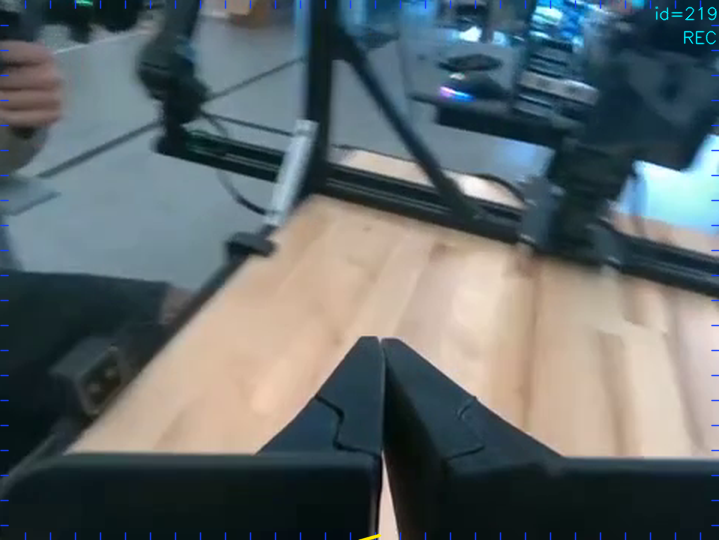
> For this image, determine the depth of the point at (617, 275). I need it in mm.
roughly 642 mm
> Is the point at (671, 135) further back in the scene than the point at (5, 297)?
nope
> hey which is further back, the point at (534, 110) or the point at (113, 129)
the point at (113, 129)
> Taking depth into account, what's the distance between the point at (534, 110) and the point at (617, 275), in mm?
roughly 361 mm
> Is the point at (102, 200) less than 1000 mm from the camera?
nope
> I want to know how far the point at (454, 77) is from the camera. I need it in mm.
roughly 995 mm
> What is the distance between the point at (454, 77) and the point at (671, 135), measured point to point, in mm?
roughly 751 mm
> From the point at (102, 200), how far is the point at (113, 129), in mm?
roughly 916 mm
